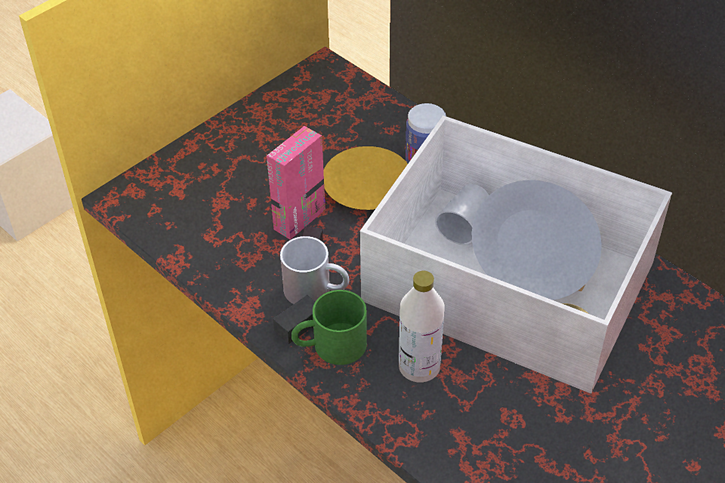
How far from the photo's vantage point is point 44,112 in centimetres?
342.8

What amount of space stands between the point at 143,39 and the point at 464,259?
66.5 centimetres

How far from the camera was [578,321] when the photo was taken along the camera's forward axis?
165.2cm

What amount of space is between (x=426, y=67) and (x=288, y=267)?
832 millimetres

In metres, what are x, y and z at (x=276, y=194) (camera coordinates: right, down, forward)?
(-0.144, -0.079, 1.910)

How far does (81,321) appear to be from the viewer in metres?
2.89

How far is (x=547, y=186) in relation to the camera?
73.30 inches

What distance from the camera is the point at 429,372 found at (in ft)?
5.76

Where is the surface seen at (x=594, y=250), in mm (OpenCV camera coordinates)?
(372, 14, 1825)

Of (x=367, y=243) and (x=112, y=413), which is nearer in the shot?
(x=367, y=243)

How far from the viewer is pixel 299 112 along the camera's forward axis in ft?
7.20

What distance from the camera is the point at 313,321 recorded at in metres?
1.76

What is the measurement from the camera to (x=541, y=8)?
2.13 metres

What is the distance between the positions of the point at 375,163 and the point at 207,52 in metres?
0.37

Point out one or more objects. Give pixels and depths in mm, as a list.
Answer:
- cup (461,214): 1904 mm
- mug (337,317): 1832 mm

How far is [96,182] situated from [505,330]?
799mm

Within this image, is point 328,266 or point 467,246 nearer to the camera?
point 328,266

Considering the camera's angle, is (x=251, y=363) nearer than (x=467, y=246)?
No
